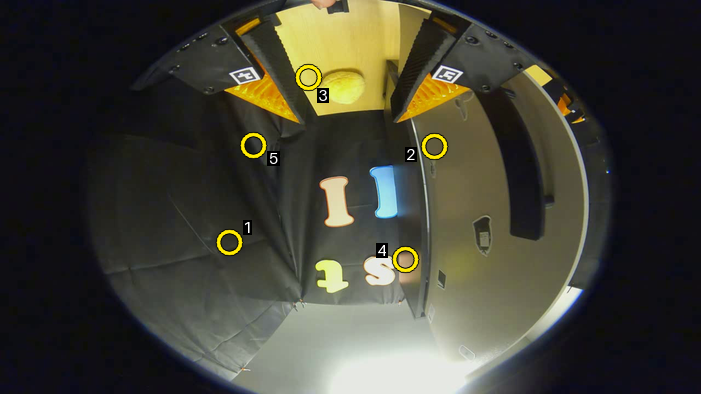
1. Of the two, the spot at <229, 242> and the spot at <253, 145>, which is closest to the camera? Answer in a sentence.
For the spot at <229, 242> versus the spot at <253, 145>, closer to the camera is the spot at <229, 242>.
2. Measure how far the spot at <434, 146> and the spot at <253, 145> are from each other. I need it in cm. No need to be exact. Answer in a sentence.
The spot at <434, 146> and the spot at <253, 145> sit about 78 cm from each other.
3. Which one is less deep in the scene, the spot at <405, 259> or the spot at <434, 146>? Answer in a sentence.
Of the spot at <405, 259> and the spot at <434, 146>, the shallower in depth is the spot at <434, 146>.
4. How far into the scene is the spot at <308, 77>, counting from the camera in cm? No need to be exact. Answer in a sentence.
From the viewpoint of this photo, the spot at <308, 77> is 47 cm away.
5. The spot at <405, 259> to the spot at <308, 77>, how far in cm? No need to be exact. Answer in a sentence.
The estimated distance from the spot at <308, 77> to the spot at <405, 259> is 78 cm.
